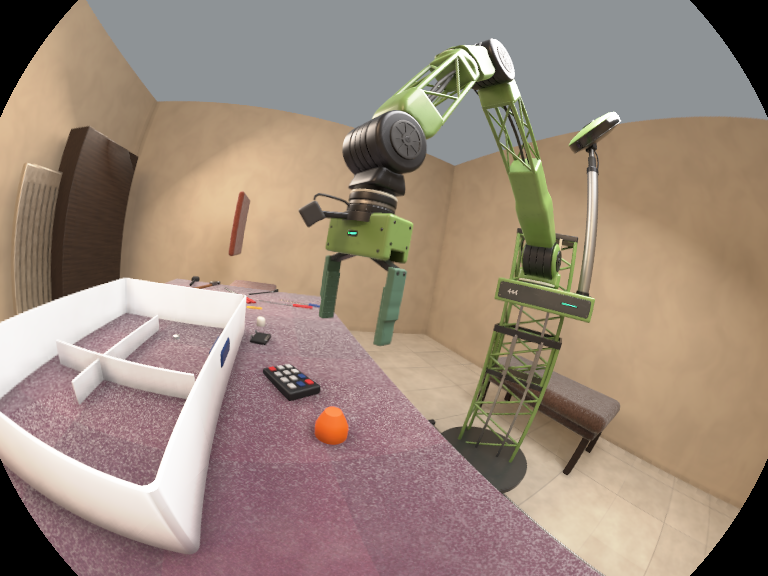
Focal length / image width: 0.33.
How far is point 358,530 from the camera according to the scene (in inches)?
7.66

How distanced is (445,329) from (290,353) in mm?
3187

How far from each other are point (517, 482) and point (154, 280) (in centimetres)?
400.0

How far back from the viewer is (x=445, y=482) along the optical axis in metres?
0.292

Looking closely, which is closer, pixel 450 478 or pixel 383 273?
pixel 450 478

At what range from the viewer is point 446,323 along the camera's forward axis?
3.599 metres

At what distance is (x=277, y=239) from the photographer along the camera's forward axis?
294.5 centimetres

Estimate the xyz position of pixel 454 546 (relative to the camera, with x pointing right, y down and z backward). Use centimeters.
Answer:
(8.2, 30.0, -17.5)

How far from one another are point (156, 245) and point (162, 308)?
9.227 feet

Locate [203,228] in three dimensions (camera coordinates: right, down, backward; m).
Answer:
(-2.241, -0.739, -2.531)

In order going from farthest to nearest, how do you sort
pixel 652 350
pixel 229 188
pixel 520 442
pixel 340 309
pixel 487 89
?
1. pixel 340 309
2. pixel 229 188
3. pixel 652 350
4. pixel 520 442
5. pixel 487 89

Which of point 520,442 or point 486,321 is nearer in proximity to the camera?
point 520,442

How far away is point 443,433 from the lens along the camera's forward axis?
1130 millimetres

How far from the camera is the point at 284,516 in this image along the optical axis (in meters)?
0.191

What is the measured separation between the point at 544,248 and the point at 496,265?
2.235 metres

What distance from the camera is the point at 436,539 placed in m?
0.188

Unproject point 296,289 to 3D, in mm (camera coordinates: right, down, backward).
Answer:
(-1134, 19, -3150)

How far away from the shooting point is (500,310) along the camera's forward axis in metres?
2.715

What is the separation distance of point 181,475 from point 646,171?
9.398ft

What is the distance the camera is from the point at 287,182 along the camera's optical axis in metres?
2.858

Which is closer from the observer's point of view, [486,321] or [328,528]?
[328,528]

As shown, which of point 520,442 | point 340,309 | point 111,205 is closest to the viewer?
point 520,442

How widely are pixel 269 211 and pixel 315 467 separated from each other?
3.122 m
